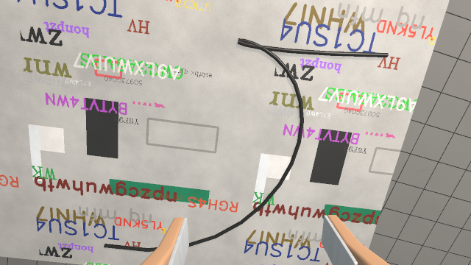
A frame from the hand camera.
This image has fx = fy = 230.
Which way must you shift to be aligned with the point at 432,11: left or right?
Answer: right
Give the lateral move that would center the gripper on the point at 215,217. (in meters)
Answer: left by 0.03
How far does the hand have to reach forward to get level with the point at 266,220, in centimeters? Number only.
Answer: 12
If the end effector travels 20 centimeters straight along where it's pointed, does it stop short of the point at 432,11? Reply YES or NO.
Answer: NO
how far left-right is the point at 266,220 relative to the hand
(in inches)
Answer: right by 1
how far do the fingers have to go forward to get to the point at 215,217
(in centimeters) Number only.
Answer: 12
